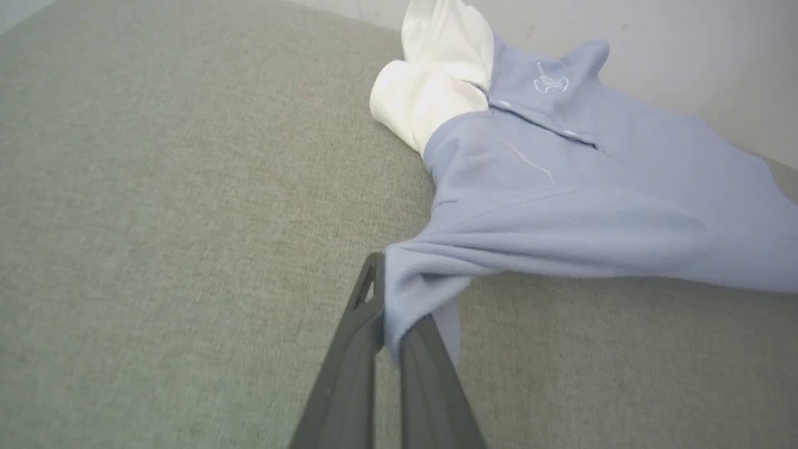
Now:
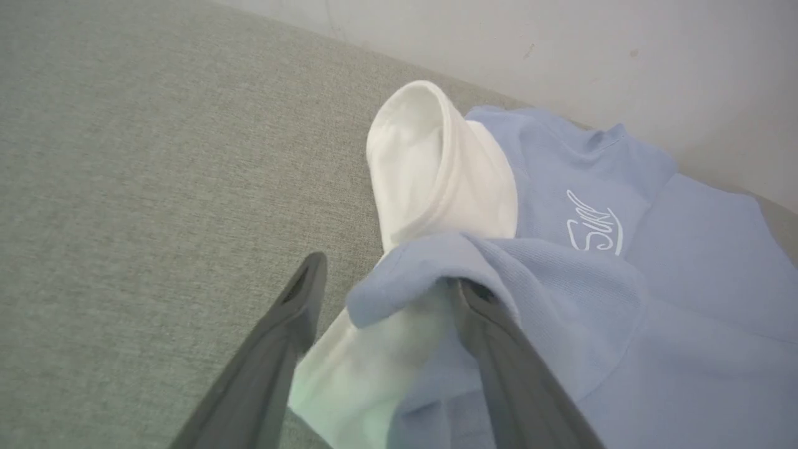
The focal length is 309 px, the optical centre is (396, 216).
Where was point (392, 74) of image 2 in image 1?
hidden
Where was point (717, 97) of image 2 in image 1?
[712, 58]
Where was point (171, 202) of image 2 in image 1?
[261, 103]
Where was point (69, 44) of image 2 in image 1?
[175, 17]
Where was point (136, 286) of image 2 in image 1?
[244, 144]
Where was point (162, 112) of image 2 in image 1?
[248, 55]
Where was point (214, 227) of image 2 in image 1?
[291, 117]
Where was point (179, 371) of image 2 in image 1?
[275, 189]
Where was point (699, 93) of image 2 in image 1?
[693, 56]
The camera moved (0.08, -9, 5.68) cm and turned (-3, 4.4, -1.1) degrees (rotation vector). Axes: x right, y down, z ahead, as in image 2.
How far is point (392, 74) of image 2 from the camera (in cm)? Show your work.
Same point in image 1: hidden, so can't triangulate
Depth ≈ 28.1 cm
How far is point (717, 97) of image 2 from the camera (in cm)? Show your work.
Same point in image 1: (712, 58)
Lens distortion: too large to triangulate
Depth ≈ 41.6 cm
